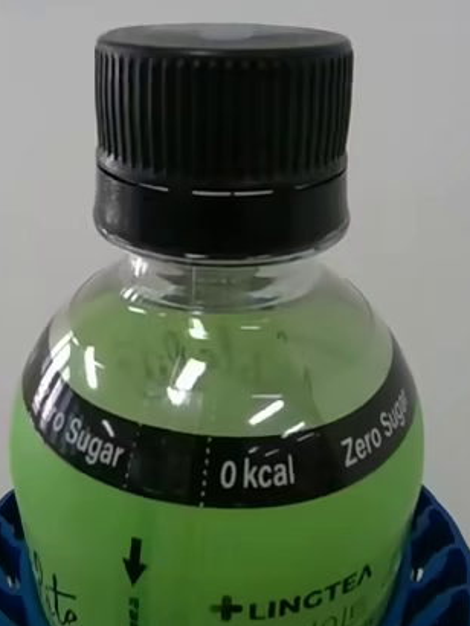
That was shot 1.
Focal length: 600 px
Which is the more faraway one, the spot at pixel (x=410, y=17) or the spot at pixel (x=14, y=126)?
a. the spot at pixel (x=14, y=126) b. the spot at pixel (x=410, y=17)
a. the spot at pixel (x=14, y=126)

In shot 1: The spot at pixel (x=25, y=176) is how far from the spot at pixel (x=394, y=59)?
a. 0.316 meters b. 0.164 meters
b. 0.164 meters

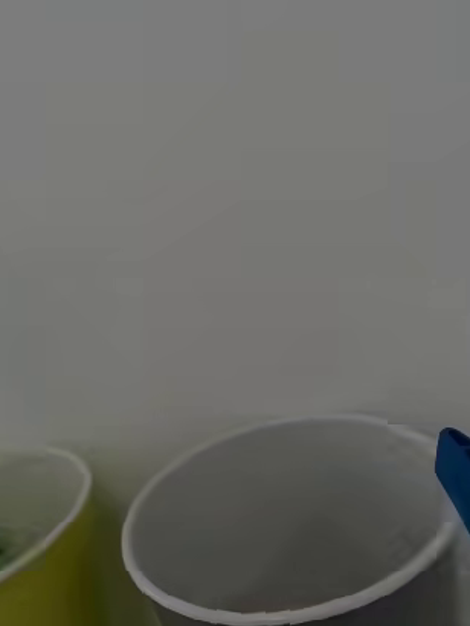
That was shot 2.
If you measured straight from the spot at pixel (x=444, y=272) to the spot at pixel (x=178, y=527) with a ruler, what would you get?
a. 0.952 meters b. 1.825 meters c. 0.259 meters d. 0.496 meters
c. 0.259 meters

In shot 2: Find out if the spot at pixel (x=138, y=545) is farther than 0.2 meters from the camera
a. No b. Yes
b. Yes

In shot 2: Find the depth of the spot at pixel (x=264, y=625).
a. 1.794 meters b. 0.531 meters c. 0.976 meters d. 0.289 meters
d. 0.289 meters

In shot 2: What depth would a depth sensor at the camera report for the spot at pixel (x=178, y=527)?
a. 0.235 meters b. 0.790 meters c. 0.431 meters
c. 0.431 meters

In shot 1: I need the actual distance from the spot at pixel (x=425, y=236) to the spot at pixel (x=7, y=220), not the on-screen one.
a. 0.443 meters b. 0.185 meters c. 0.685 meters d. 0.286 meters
b. 0.185 meters

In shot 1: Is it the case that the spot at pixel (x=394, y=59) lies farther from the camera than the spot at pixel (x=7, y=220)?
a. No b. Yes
a. No

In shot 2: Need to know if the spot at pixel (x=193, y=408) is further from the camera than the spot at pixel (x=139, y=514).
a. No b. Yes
b. Yes

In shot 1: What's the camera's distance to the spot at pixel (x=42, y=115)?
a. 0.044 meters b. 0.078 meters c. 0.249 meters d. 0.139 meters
c. 0.249 meters

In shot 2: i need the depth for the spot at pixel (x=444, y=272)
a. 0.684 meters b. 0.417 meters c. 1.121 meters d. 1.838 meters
b. 0.417 meters

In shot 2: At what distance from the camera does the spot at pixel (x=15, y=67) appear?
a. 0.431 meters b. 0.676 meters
a. 0.431 meters

